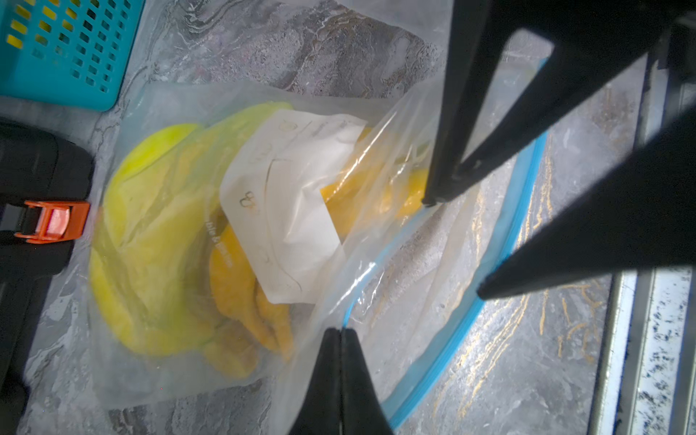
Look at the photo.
How far does the zip-top bag at 177,101 lie from the point of view of this shot, in centimetres? -> 24.8
How far does point 459,384 lie from the point of view of this shot, in centimetres? -> 18.6
How far does point 85,404 lie from the point of view of this shot, in centimetres? -> 24.2
